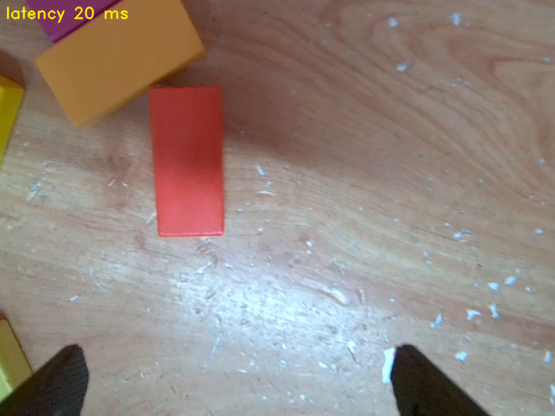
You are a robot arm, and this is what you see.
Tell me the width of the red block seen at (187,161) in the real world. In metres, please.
0.029
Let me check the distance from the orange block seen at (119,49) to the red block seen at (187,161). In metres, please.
0.048
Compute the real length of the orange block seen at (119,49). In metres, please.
0.060
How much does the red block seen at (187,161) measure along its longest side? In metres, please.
0.058
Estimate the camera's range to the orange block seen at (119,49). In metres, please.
0.124
